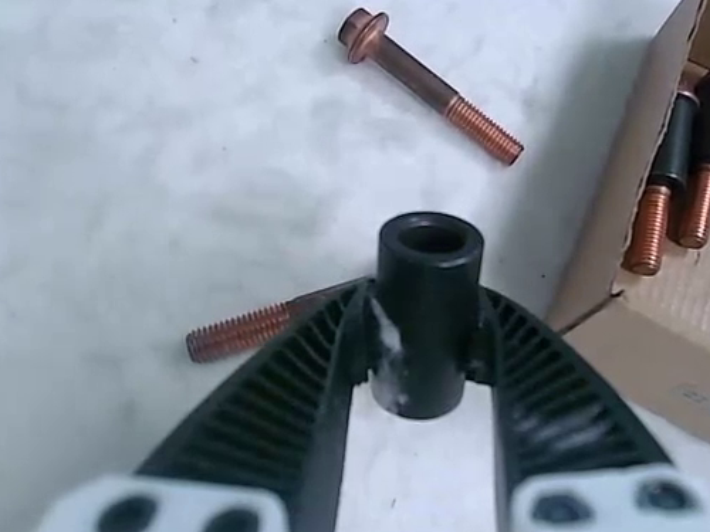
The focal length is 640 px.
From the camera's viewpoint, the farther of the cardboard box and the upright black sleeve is the cardboard box.
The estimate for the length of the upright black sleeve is 4.2 cm.
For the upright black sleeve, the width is 2.1 cm.
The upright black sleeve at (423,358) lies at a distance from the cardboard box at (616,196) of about 9.6 cm.
